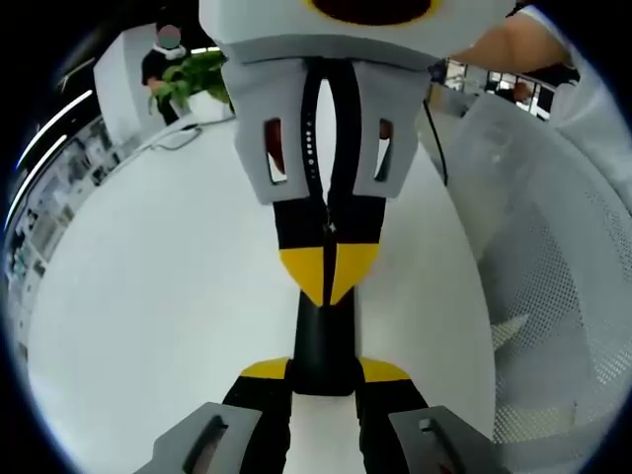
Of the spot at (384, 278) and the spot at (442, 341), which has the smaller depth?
spot at (442, 341)

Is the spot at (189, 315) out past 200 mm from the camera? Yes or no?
No

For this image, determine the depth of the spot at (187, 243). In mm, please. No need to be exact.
192

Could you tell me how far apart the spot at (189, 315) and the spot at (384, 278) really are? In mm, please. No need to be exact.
166

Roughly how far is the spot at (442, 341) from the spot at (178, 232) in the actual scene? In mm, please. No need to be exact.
286

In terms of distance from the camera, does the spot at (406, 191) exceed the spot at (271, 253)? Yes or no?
Yes

